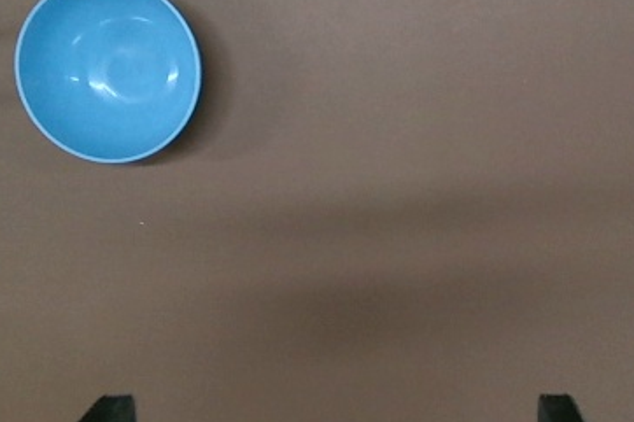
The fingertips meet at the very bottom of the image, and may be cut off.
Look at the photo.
the blue bowl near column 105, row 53 sideways distance from gripper (metres; use signs: + is left): 0.203
vertical error from the tool axis to the blue bowl, wrist view (metres; positive means up): 0.107
forward distance from fingertips along the gripper's axis to the blue bowl (metres): 0.367
